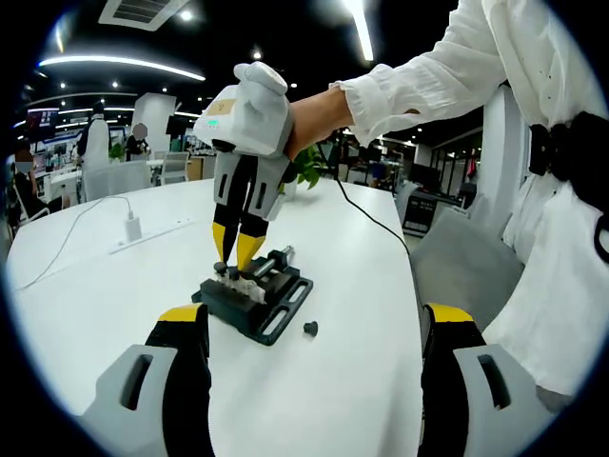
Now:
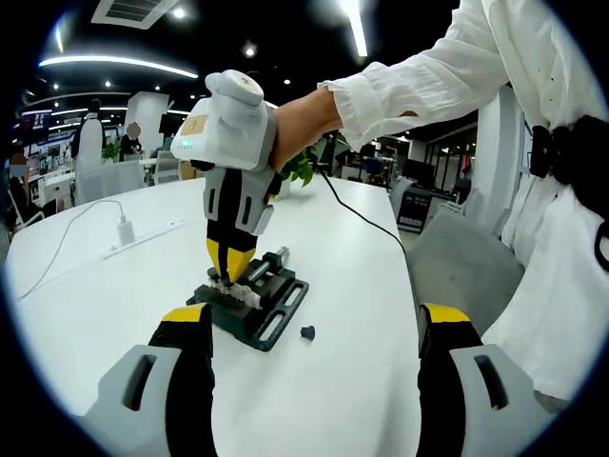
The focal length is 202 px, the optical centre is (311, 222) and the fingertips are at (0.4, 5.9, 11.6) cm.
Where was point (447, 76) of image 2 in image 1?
[445, 77]
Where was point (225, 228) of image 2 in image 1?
[236, 213]
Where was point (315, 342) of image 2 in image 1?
[317, 338]
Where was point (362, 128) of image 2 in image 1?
[370, 124]
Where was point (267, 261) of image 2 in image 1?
[273, 258]
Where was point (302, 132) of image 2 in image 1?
[316, 125]
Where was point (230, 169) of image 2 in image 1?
[245, 156]
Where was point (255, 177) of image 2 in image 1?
[270, 164]
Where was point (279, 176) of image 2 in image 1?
[293, 166]
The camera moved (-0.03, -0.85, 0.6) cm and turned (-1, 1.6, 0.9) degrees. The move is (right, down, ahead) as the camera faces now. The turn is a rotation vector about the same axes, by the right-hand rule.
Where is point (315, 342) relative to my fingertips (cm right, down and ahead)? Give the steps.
In image 1: (317, 338)
Lens distortion: too large to triangulate
Estimated depth ~ 21.8 cm
Right of the camera ~ 0.4 cm
Down from the camera ~ 14.9 cm
From the fingertips = (right, down, depth) - fingertips = (0.4, 14.9, 21.8) - (0.4, 5.9, 11.6) = (0.0, 9.0, 10.2) cm
Would the fingertips close on that exact spot? no
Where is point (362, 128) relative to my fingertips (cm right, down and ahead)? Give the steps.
In image 1: (370, 124)
Lens distortion: too large to triangulate
Estimated depth ~ 18.2 cm
Right of the camera ~ 5.0 cm
Down from the camera ~ -9.5 cm
From the fingertips = (right, down, depth) - fingertips = (5.0, -9.5, 18.2) - (0.4, 5.9, 11.6) = (4.6, -15.4, 6.6) cm
Would the fingertips close on that exact spot? no
